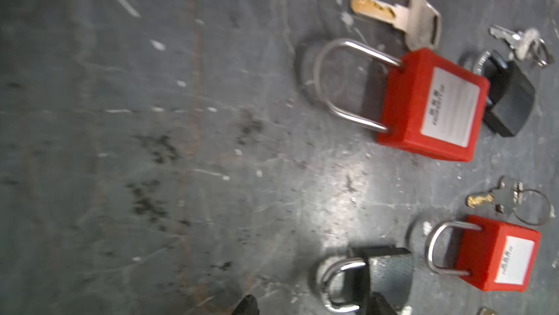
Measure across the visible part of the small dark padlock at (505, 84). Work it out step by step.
Real size ≈ 4.5 cm
Edge pixels: (499, 54), (515, 134)
Size in the image = √((515 - 499)² + (134 - 54)²) = 82 px
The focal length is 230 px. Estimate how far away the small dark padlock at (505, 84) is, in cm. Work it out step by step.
Distance = focal length × real size / size in the image = 230 × 4.5 / 82 = 12.6 cm
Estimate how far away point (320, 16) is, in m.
0.098
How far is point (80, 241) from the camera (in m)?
0.078
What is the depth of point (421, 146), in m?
0.104
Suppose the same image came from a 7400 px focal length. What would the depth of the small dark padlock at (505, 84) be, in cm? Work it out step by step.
Distance = focal length × real size / size in the image = 7400 × 4.5 / 82 = 406.1 cm
